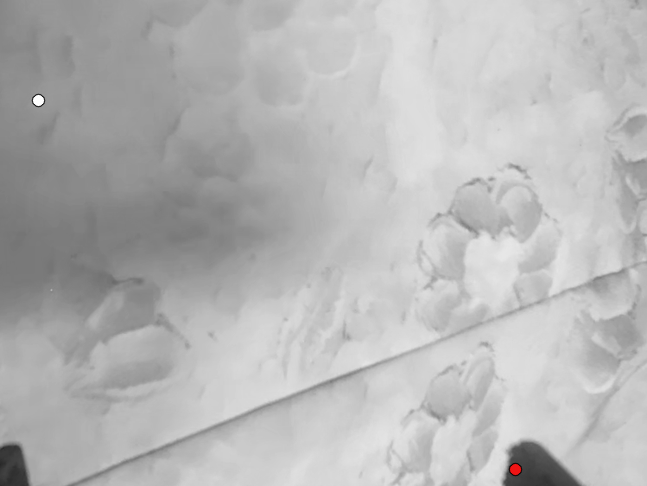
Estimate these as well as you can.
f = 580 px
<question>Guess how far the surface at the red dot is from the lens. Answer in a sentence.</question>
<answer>I'd say 10.3 cm.</answer>
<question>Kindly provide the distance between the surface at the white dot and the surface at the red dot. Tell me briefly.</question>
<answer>Looks like 11.3 cm.</answer>
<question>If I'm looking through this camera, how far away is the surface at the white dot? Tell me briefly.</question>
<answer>About 12.0 cm.</answer>
